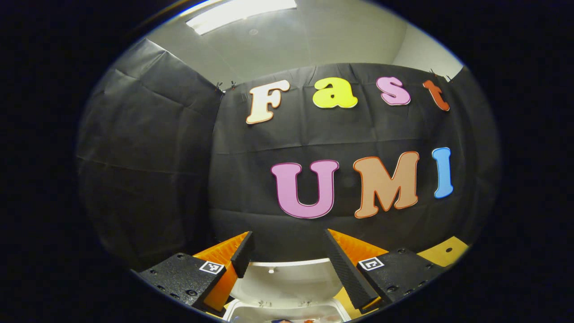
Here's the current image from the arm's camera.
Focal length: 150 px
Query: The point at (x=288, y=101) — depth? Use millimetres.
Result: 714
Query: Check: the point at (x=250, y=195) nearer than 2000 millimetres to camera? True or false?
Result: true
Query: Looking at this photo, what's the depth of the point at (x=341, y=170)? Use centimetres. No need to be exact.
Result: 60
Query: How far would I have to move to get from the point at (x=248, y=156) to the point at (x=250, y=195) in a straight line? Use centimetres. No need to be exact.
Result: 24
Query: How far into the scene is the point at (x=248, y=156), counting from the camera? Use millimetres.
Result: 754
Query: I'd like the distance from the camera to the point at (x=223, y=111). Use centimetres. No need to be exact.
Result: 84
